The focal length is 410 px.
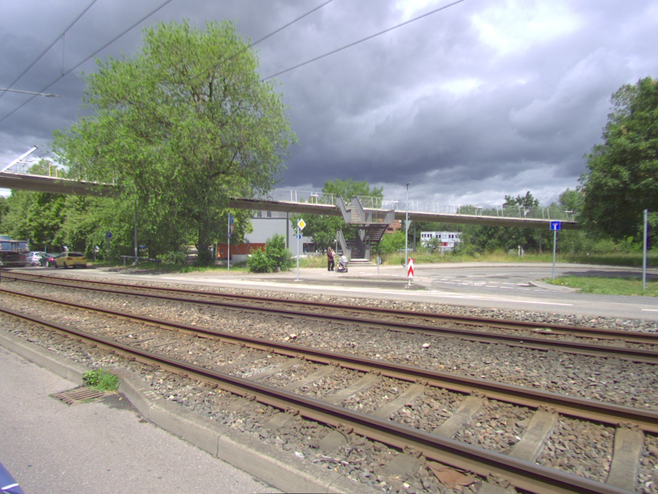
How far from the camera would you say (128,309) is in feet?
34.6

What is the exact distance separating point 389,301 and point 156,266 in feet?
95.4

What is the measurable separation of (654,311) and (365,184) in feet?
197

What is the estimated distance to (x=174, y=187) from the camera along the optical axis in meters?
29.2

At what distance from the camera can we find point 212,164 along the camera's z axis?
99.4ft

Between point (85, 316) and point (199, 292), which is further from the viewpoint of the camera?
point (199, 292)

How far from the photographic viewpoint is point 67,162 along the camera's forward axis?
81.8 ft

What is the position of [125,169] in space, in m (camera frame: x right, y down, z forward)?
(-14.21, -5.25, 27.70)

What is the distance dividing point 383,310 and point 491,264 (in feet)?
92.5

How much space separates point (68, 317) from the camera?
388 inches

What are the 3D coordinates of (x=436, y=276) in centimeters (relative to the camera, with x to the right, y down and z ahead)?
(665, 178, 2603)

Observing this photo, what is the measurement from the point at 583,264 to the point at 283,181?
2477 centimetres

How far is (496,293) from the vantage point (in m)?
14.9

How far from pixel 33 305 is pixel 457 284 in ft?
57.5

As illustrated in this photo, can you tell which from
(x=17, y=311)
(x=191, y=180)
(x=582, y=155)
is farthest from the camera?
(x=582, y=155)

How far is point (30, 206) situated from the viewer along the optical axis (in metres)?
56.1

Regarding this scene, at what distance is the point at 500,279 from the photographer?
79.5 feet

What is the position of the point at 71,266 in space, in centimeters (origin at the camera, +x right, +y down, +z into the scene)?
(-2200, 162, 3369)

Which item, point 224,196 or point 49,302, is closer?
point 49,302

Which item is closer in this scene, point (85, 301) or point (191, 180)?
point (85, 301)

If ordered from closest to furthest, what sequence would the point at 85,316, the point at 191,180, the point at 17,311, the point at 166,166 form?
the point at 85,316
the point at 17,311
the point at 166,166
the point at 191,180

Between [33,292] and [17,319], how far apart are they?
766 centimetres

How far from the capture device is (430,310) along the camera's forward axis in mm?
9164
